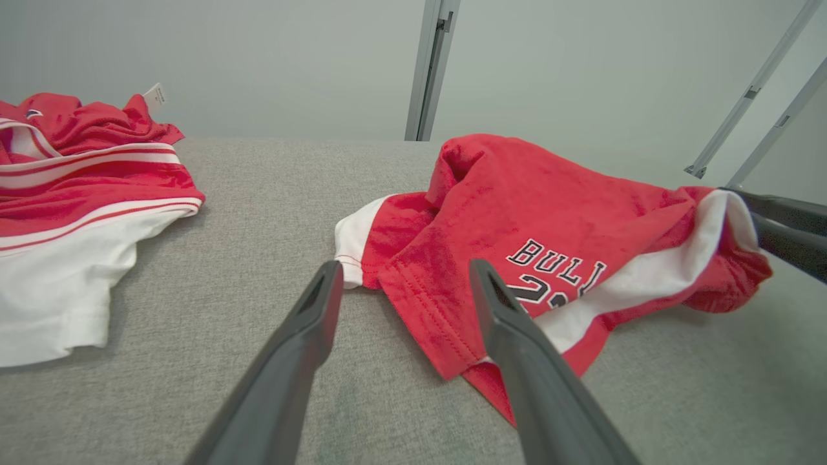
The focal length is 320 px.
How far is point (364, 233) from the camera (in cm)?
19.4
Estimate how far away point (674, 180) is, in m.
0.47
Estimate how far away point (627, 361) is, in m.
0.18
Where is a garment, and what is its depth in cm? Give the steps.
Location: (549, 213)
Opposite edges: (487, 134), (600, 351)
Size in pixels = √((600 − 487)² + (351 − 134)²) = 245 px
Real size ≈ 14.7 cm
Distance = focal length × real size ÷ size in pixels = 320 × 14.7 ÷ 245 = 19.2 cm
